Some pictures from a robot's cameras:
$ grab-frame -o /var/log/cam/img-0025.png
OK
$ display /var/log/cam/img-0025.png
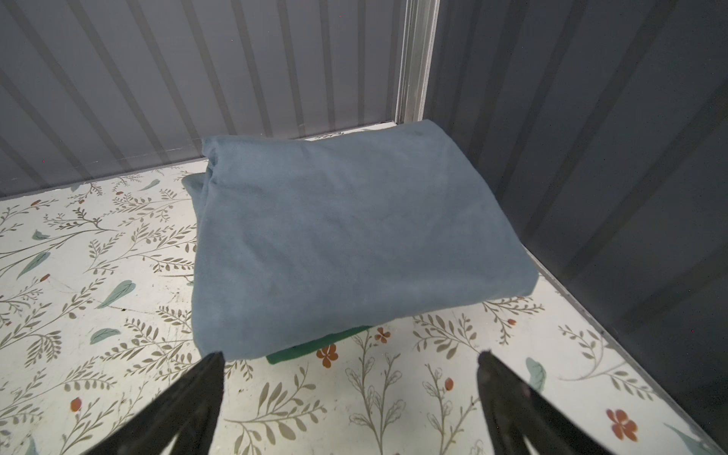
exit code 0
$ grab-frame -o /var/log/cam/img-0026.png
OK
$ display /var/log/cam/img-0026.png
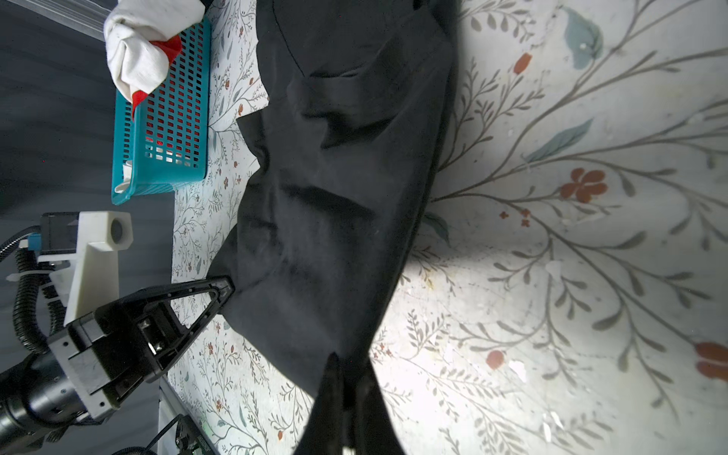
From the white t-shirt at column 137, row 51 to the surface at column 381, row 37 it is 33.1 centimeters.
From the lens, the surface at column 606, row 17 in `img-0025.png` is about 19.3 centimeters away.
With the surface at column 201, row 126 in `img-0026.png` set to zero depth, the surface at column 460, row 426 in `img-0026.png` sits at -29.2 centimeters.
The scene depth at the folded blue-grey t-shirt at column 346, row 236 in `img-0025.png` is 19.9 centimeters.
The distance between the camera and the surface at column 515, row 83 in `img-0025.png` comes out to 27.7 centimeters.
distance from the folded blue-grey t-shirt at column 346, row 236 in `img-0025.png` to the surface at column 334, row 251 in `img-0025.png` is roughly 1.6 centimeters
